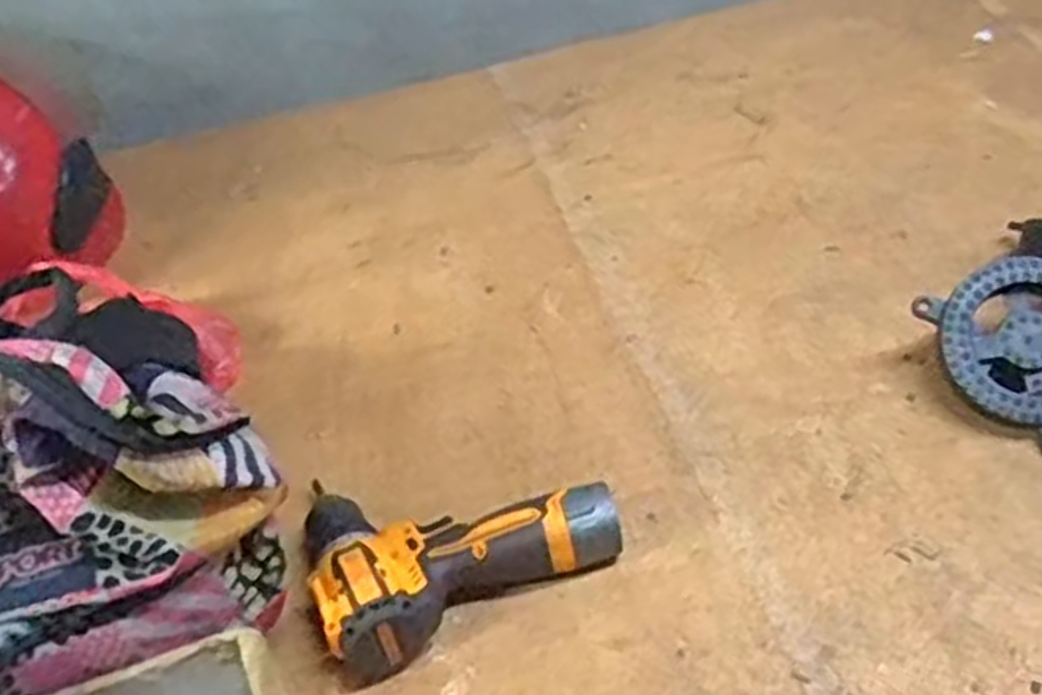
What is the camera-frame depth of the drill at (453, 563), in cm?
72.1
